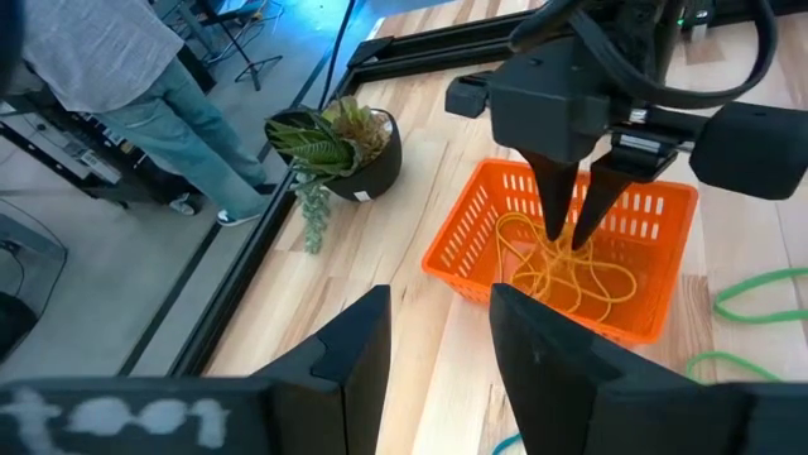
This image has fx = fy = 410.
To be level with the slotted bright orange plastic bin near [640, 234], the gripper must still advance 18 cm.
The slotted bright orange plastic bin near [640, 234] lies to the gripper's right.
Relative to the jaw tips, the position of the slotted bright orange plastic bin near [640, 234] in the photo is higher.
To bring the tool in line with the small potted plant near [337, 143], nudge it left.
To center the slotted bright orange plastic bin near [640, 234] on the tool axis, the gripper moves 16 cm to the right and 5 cm down.
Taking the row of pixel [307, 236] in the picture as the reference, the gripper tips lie below it.
